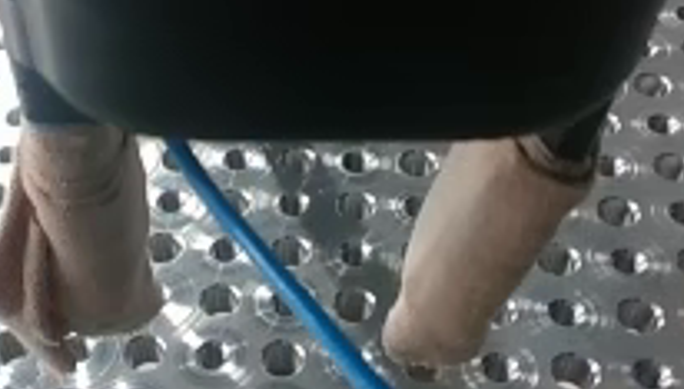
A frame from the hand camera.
Give me the depth of the spot at pixel (x=679, y=14).
1. 28 cm
2. 13 cm
Answer:
1.
How far is the spot at pixel (x=141, y=350) from where the picture was taken?
1. 45 cm
2. 21 cm
3. 31 cm
4. 67 cm
Answer:
2.
What depth would a depth sensor at the camera report for the spot at pixel (x=672, y=24)?
1. 57 cm
2. 28 cm
Answer:
2.
I'd like to know which is nearer the camera: the spot at pixel (x=662, y=58) or the spot at pixel (x=313, y=340).
1. the spot at pixel (x=313, y=340)
2. the spot at pixel (x=662, y=58)
Answer:
1.
